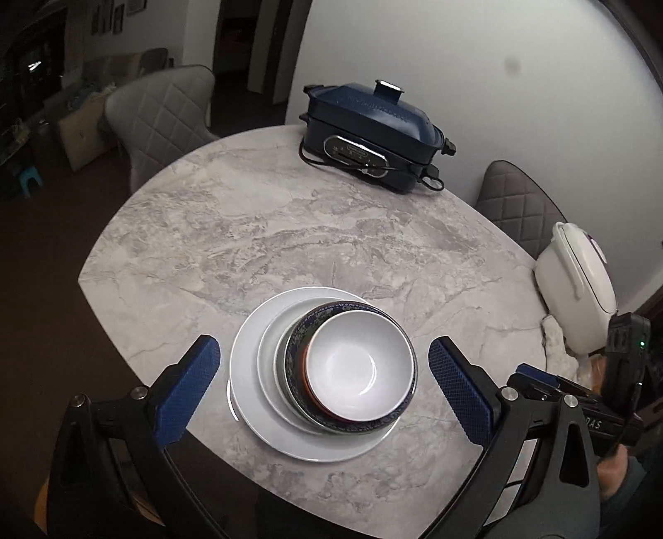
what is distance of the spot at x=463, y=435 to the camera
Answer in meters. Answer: 0.276 m
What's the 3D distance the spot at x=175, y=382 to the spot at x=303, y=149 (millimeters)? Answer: 609 mm
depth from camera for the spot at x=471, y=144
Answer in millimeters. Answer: 832 mm
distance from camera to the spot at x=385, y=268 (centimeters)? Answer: 42.5 cm
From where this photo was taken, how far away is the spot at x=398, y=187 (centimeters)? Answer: 55.5 cm
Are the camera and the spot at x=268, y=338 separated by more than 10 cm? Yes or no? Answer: Yes
